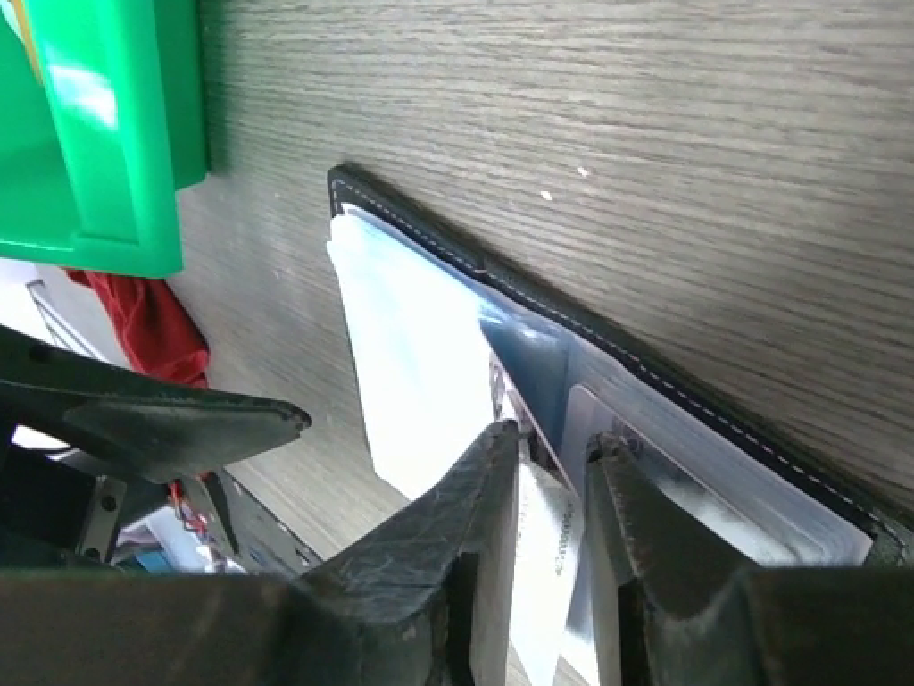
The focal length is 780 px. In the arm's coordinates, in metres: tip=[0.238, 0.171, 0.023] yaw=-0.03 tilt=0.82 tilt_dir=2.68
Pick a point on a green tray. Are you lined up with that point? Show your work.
Green tray: at (41, 170)
Where the gripper would land if it went straight down: (608, 406)
Offset right in the picture ≈ -0.206 m
Offset up in the picture ≈ 0.013 m
Picture right, in the arm's axes = (cos(yaw), sin(yaw)) = (cos(-0.03), sin(-0.03)) = (1.000, -0.030)
Picture up, in the arm's axes = (-sin(yaw), cos(yaw)) = (0.030, 1.000)
Move = offset right × picture right + offset up × picture up = -0.206 × (1.000, -0.030) + 0.013 × (0.030, 1.000) = (-0.206, 0.019) m
Target = tip + move = (0.238, 0.171) + (-0.206, 0.019) = (0.032, 0.190) m
Length of the move = √((-0.206)² + 0.019²) = 0.207 m
Lined up (within 0.02 m)? 0.207 ≥ 0.02, so no
